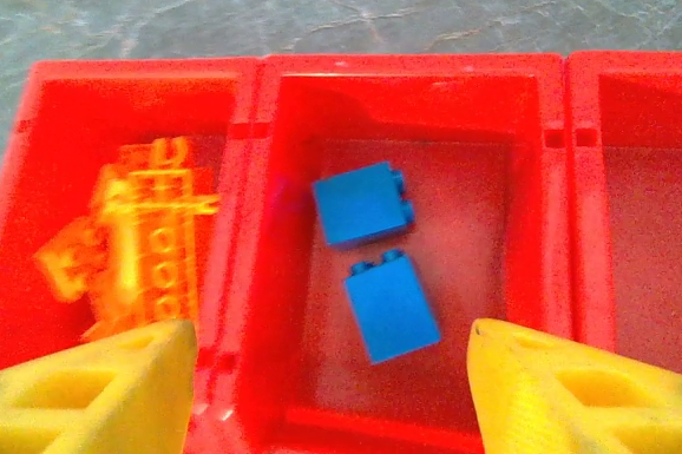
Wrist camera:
Which way would a fan aimed from the orange lego near (126, 255) at the blue lego near (388, 301) push the air, left or right as seen by the camera?

Right

Is the x-value of the blue lego near (388, 301) larger than that of the orange lego near (126, 255) in the image?

Yes

